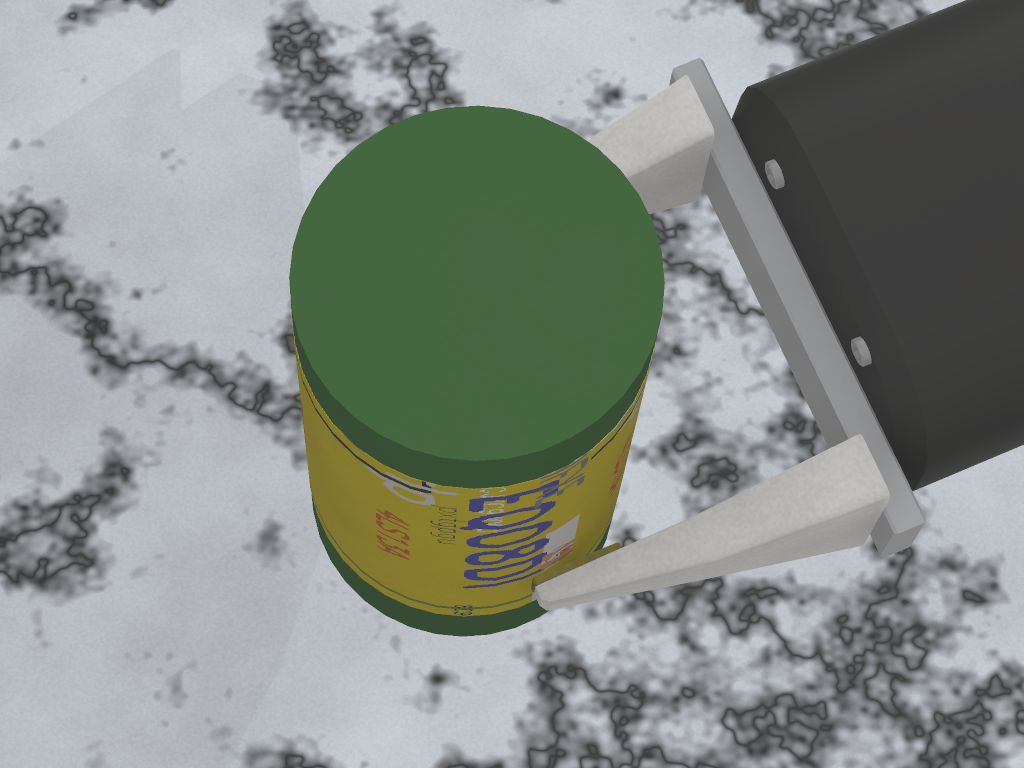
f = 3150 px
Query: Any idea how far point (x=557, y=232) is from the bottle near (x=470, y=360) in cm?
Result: about 2.3 cm
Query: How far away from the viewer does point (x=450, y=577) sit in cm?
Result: about 51.7 cm
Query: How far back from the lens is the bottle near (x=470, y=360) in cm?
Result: about 45.4 cm
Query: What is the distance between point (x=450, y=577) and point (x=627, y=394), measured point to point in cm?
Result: about 7.2 cm
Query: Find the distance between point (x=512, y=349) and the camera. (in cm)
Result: about 45.4 cm
